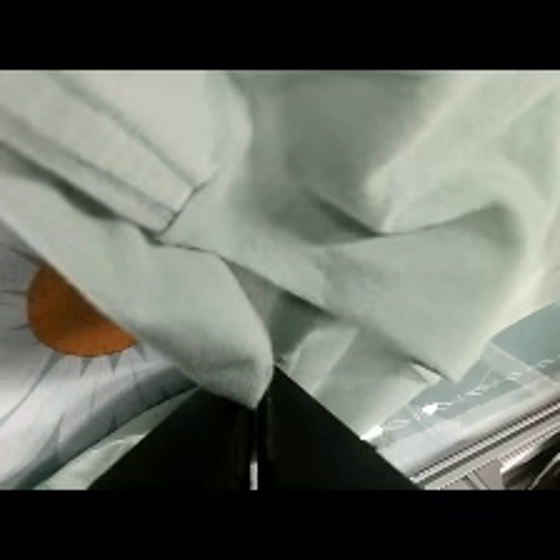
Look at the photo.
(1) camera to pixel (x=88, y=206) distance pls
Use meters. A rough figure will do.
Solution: Roughly 0.12 m.
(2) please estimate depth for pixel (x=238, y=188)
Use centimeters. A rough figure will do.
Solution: Roughly 14 cm.
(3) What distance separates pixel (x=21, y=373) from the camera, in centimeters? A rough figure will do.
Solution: Roughly 14 cm.
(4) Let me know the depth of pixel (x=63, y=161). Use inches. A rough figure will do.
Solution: Roughly 4 in.
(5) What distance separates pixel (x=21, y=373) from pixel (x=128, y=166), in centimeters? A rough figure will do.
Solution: Roughly 6 cm.
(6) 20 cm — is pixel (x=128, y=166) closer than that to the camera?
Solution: Yes.
